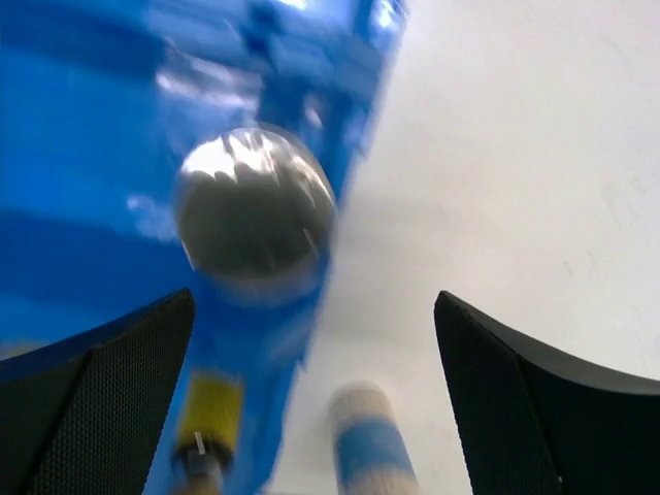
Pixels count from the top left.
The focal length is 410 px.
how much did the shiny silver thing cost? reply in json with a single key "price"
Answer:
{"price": "can't tell from the photo"}
Which is nearer to the camera, would you say: the surface at <495, 292> or the surface at <411, 140>? Use a full sentence.
Answer:
The nearer to the camera, of the surface at <495, 292> and the surface at <411, 140>, is the surface at <411, 140>.
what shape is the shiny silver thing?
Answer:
roughly round
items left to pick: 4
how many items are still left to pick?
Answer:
4 items
which one closer to camera, the spot located at <253, 211> or the surface at <117, 94>? Use a full sentence.
Answer:
Between the spot located at <253, 211> and the surface at <117, 94>, the lens is nearest to the spot located at <253, 211>.
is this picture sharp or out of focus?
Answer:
out of focus, quite blurry
